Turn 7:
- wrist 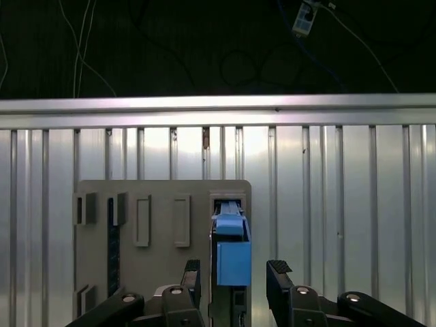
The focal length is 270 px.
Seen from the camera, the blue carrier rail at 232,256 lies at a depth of 16 centimeters.
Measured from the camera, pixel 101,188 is 32 centimeters away.
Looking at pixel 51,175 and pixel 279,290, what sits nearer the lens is pixel 279,290.
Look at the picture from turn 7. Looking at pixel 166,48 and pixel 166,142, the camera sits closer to pixel 166,142.
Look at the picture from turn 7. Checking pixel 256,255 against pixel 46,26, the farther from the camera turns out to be pixel 46,26.
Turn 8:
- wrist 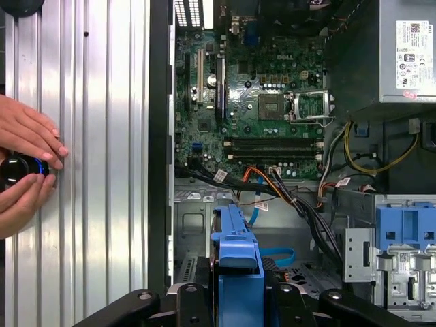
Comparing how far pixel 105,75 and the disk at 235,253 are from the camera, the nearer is the disk at 235,253.
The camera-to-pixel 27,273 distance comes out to 46 centimeters.
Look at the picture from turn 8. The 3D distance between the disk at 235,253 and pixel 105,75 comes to 44 centimeters.
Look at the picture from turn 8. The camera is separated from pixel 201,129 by 44 centimeters.
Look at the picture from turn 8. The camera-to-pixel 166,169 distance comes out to 29 centimeters.
